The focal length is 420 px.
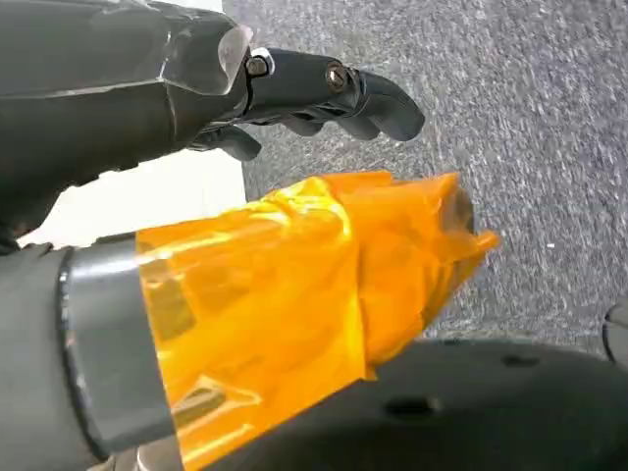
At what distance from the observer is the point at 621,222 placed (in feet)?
1.468

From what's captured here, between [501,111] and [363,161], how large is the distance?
248 millimetres

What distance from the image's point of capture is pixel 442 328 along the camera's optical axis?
61.7 centimetres

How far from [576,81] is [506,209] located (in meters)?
0.165

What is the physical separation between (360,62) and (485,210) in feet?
1.159

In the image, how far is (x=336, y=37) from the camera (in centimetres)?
78.6

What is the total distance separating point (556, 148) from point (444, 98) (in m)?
0.180

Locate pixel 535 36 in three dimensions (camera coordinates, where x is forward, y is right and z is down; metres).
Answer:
(0.514, 0.271, -0.244)

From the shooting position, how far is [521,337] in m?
0.529

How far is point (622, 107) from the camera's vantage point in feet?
1.462

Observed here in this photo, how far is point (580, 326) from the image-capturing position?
18.83 inches

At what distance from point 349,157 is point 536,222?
1.129 ft

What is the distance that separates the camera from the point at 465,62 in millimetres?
587

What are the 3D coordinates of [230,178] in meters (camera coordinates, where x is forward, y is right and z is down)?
(0.983, -0.197, -0.134)

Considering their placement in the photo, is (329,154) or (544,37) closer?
(544,37)

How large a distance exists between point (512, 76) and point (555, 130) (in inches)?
3.75

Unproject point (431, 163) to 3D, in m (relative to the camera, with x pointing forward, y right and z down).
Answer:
(0.632, 0.175, -0.108)

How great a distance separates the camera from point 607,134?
456mm

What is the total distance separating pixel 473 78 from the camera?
1.899ft

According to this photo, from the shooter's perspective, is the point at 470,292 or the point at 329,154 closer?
the point at 470,292
